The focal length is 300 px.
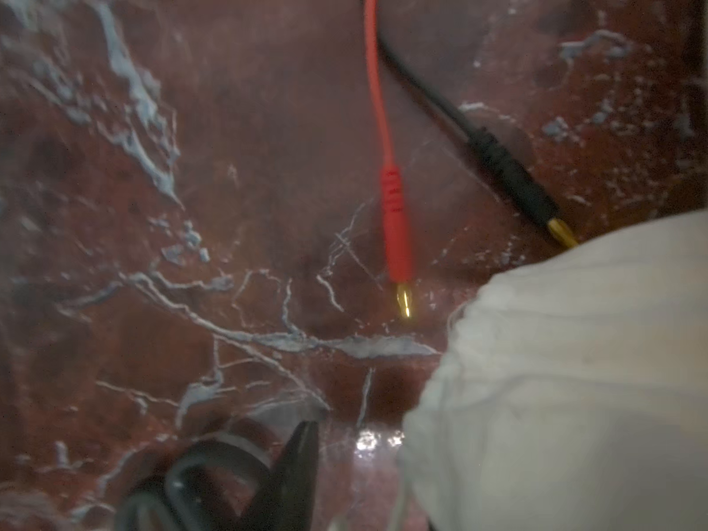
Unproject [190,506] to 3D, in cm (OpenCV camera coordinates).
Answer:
(-6.0, 8.4, 11.4)

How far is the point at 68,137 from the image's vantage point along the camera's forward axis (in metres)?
0.114

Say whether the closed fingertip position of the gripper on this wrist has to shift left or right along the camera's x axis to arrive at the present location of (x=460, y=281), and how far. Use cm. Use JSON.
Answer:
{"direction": "right", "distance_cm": 3.1}

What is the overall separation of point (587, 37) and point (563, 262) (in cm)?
6.5

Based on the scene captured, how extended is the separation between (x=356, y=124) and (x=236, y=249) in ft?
0.194

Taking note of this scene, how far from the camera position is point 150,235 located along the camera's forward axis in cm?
11.4

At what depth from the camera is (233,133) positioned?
105 mm

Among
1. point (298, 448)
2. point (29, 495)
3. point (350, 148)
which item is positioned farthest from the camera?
point (29, 495)

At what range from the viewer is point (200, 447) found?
0.117 metres

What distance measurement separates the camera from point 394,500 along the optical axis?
0.364 ft

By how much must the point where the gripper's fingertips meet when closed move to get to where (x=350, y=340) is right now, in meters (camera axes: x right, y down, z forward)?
(-0.006, -0.025, 0.012)

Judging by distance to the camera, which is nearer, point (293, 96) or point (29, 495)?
point (293, 96)

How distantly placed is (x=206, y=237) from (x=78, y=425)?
93 mm

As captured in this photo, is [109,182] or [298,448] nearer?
[298,448]

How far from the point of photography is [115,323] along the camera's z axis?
0.120m

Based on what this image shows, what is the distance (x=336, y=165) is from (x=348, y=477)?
0.107 meters

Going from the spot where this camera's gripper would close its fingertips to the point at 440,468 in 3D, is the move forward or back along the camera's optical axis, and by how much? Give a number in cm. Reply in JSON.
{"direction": "back", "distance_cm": 2.0}

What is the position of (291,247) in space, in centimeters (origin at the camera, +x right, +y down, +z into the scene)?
(-2.2, -0.6, 10.7)

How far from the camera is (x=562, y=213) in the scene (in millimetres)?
93

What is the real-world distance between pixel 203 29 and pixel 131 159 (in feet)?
0.163

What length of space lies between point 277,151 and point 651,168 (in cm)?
12.0

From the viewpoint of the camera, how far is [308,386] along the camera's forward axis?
111mm

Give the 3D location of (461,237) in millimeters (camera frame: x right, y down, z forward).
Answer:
(36, -9, 98)

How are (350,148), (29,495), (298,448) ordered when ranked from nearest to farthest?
(298,448) < (350,148) < (29,495)

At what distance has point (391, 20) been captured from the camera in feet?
0.309

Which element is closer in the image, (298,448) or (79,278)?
(298,448)

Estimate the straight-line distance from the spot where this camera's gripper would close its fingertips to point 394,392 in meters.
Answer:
0.017
